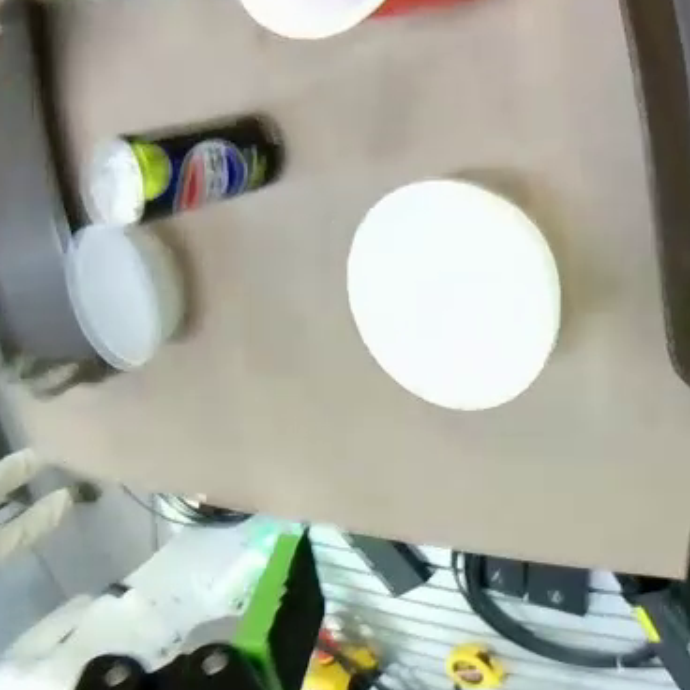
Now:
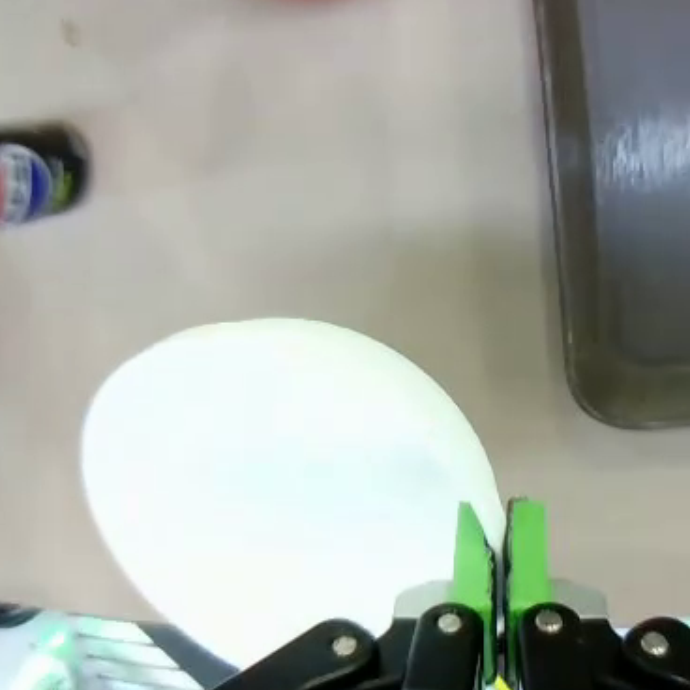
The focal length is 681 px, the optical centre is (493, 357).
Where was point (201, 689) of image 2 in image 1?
[391, 594]
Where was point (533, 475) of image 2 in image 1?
[647, 433]
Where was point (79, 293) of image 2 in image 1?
[281, 252]
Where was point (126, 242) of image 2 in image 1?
[316, 212]
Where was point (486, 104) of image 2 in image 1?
[604, 95]
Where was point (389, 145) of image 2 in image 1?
[523, 133]
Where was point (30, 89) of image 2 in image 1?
[230, 86]
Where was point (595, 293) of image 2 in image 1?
out of view
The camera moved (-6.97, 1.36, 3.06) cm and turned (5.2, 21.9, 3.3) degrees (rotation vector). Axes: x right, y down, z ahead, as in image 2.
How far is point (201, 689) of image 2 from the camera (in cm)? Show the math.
Match in image 1: (391, 594)
Lens distortion: too large to triangulate
Depth ≈ 57.7 cm
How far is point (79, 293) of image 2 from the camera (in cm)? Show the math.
Match in image 1: (281, 252)
Lens distortion: too large to triangulate
Depth ≈ 31.3 cm
